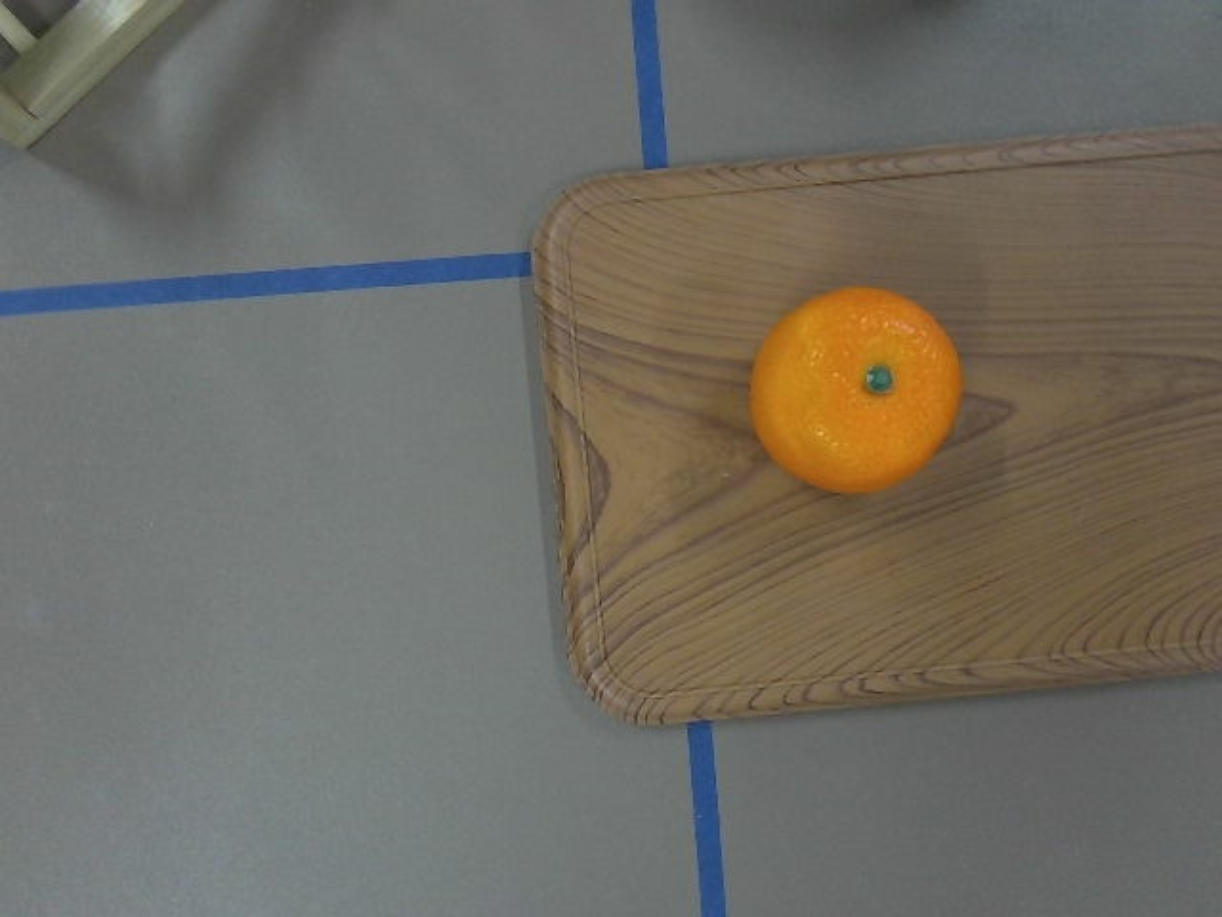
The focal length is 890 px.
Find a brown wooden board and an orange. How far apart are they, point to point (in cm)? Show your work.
Brown wooden board: at (1070, 554), depth ≈ 35.4 cm
Orange: at (858, 392), depth ≈ 30.0 cm
Difference in the image plane ≈ 11.7 cm
Depth difference = 35.4 − 30.0 = 5.4 cm
Total distance = √(difference in the image plane² + depth difference²) = √(11.7² + 5.4²) = 12.9 cm
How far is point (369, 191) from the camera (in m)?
0.36
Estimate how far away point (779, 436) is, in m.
0.31
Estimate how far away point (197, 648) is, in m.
0.36
